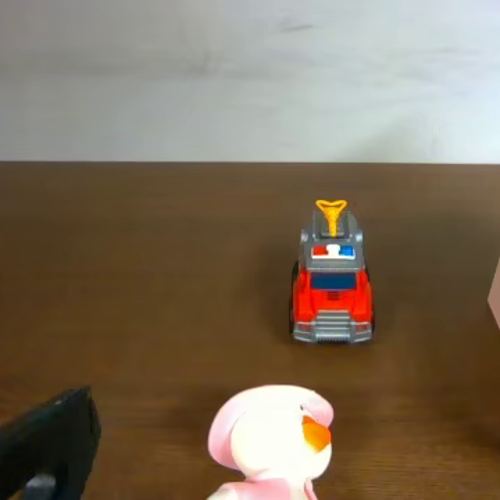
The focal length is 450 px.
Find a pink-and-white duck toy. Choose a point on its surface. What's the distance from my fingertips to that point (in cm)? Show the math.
Where the fingertips would meet: pixel (309, 410), depth ≈ 9.5 cm
Pink-and-white duck toy: pixel (272, 434), depth ≈ 23.0 cm
Ahead = object depth - fingertip depth = 23.0 - 9.5 = 13.5 cm
Right of the fingertips ≈ -2.0 cm
Down from the fingertips ≈ 6.0 cm
Distance = sqrt(ahead^2 + right^2 + down^2) = sqrt(13.5^2 + (-2.0)^2 + 6.0^2) = 14.9 cm
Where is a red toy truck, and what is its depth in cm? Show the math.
Pixel: (334, 290)
Edge pixels: (332, 200), (332, 340)
Apparent size = 340 - 200 = 140 px
Actual size ≈ 10.9 cm
Depth = focal length * actual size / apparent size = 450 * 10.9 / 140 = 35.0 cm
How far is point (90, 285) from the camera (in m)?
0.404
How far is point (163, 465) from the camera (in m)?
0.263
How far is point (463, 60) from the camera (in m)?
0.551
